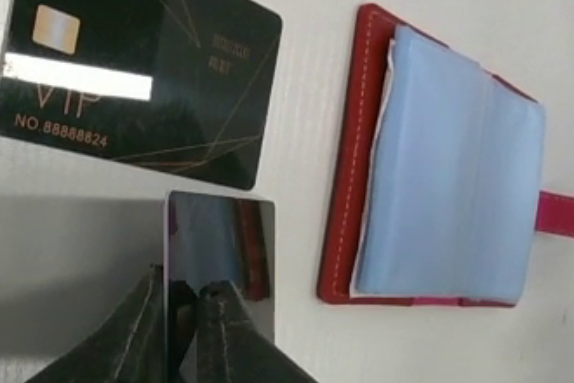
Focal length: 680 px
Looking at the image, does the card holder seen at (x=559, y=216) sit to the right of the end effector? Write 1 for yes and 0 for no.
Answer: 1
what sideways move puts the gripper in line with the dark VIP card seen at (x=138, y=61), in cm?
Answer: Maybe 1.4 centimetres left.
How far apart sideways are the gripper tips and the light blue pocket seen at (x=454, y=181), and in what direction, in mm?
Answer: Close to 100 millimetres right.
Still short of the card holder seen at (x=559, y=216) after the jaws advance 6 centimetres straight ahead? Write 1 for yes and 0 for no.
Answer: 1
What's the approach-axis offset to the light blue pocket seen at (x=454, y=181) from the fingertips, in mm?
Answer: About 100 millimetres, forward only.
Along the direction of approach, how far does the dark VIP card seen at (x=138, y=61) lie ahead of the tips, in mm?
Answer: It's 55 millimetres.
